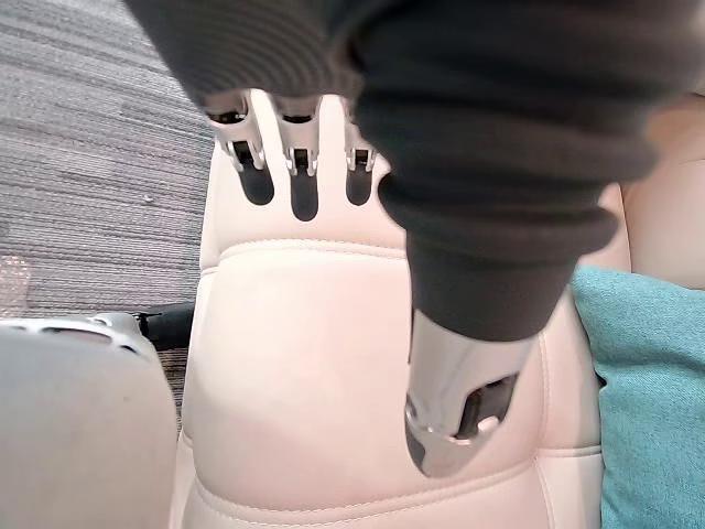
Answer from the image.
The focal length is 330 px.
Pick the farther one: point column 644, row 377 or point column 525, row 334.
Point column 644, row 377 is the farther one.
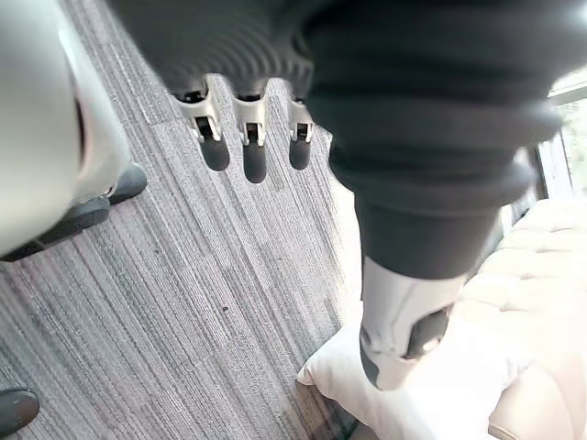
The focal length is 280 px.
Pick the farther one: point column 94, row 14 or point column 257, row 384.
Point column 257, row 384 is the farther one.
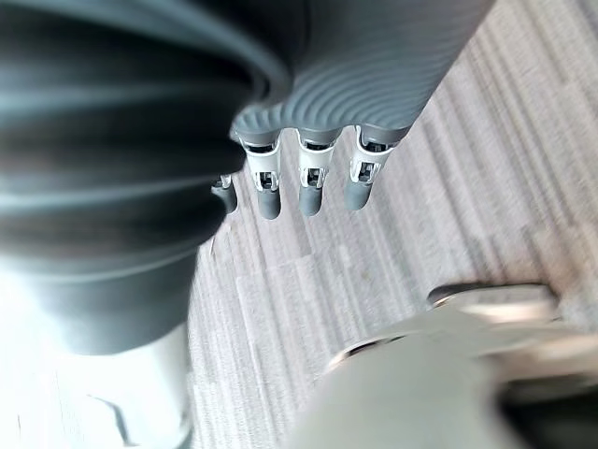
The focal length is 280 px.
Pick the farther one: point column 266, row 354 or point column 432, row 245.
Point column 266, row 354 is the farther one.
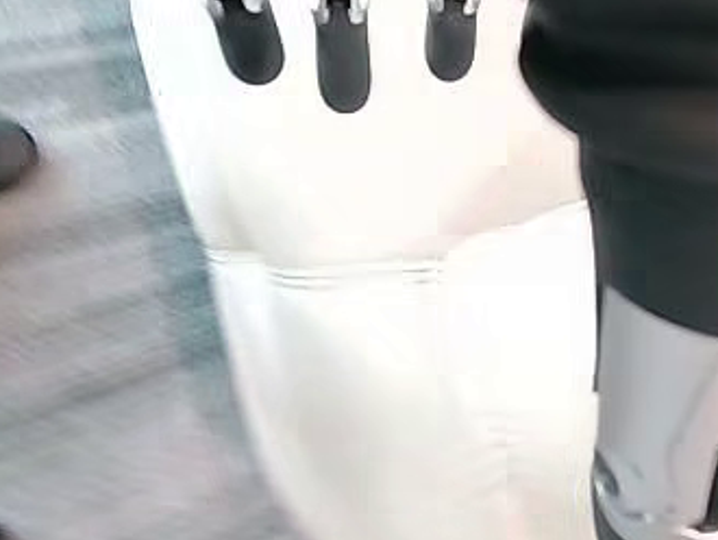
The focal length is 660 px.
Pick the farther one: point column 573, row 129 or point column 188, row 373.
Point column 188, row 373 is the farther one.
